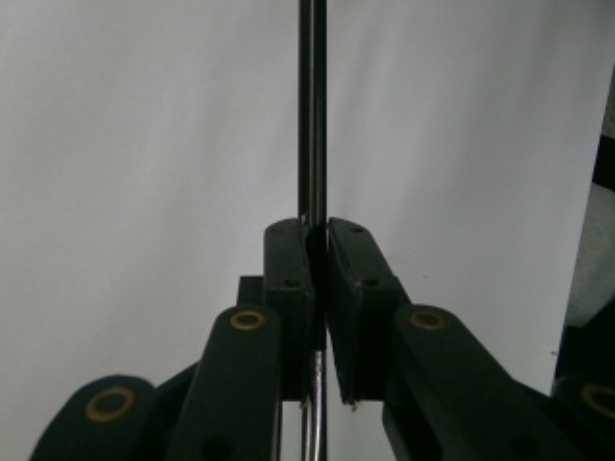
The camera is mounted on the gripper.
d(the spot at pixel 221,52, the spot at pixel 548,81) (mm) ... 152
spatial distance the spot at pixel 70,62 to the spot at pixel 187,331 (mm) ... 135
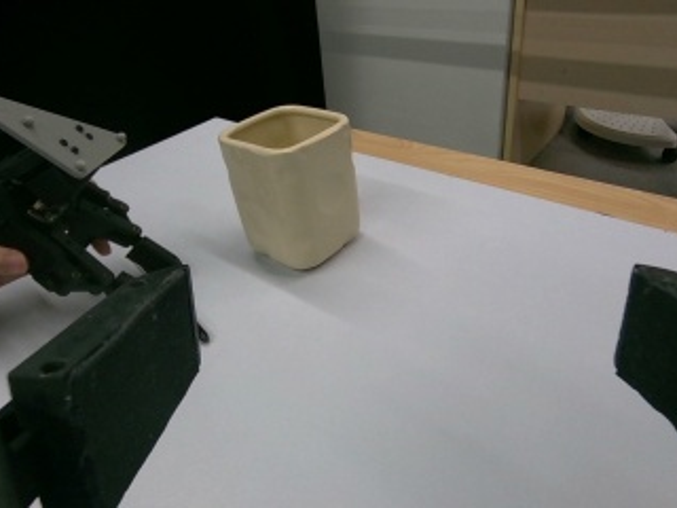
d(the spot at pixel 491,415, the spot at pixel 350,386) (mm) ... 84
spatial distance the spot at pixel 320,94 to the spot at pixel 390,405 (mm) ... 1564
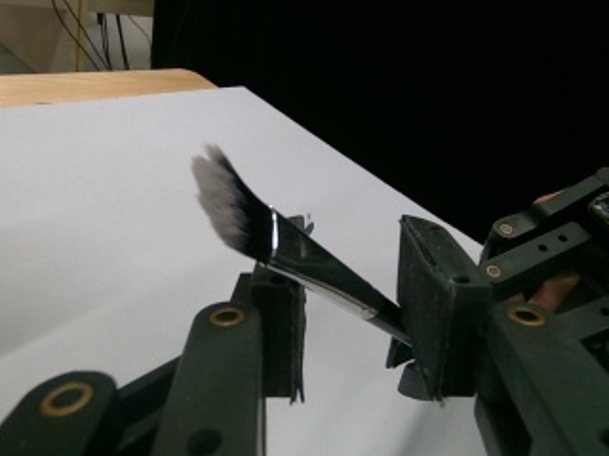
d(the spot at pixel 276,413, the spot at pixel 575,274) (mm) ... 166
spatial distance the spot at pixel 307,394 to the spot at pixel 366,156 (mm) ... 953
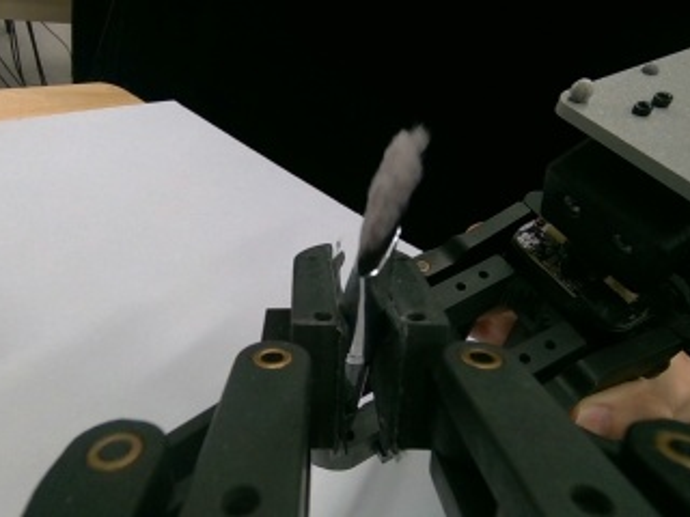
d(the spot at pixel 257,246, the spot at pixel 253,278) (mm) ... 44
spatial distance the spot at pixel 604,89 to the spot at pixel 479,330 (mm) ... 98
